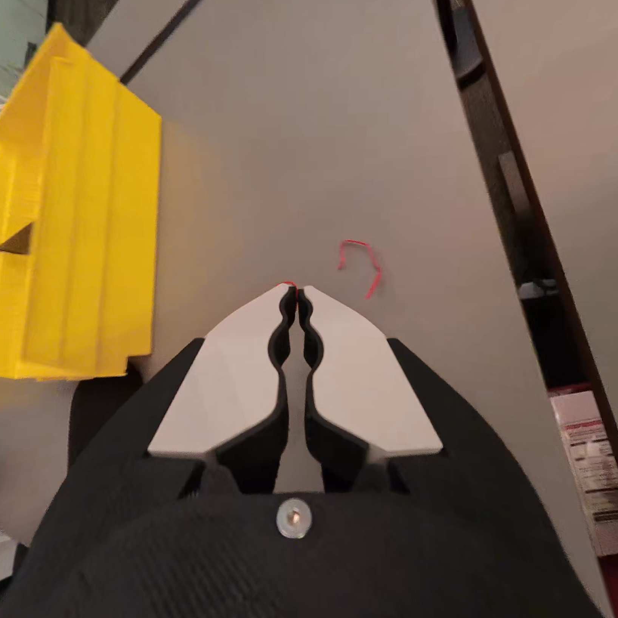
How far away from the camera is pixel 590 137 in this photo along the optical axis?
16.3 centimetres

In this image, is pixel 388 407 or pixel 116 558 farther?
pixel 388 407

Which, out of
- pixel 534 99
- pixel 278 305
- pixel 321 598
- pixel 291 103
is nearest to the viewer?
pixel 321 598

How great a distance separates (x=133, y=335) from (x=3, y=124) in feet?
1.017

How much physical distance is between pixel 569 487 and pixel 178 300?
0.286m

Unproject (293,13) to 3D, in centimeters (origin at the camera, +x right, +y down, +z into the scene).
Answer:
(-1.3, -24.2, 24.6)

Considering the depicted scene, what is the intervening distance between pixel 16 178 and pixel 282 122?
0.359 meters

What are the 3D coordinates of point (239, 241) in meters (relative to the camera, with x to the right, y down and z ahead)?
(-0.058, -0.055, 0.246)

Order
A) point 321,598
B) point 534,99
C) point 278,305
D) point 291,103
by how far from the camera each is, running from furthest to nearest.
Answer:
point 291,103
point 534,99
point 278,305
point 321,598

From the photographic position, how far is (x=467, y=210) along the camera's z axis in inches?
6.33

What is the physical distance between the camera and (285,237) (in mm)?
222

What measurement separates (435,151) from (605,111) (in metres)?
0.084

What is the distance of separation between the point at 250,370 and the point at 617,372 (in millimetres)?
172

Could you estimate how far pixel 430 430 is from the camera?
70 mm

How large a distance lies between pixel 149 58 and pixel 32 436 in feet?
1.766

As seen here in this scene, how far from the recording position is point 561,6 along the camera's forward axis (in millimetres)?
177

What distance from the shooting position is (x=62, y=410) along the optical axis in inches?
15.05

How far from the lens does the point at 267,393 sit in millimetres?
77

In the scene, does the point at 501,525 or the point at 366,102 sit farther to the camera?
the point at 366,102

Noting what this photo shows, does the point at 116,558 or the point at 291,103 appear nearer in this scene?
the point at 116,558

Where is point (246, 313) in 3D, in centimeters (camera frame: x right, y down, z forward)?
(-2.3, 0.2, 10.7)

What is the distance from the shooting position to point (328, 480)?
18.2 centimetres

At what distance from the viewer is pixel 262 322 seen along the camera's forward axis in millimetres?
103
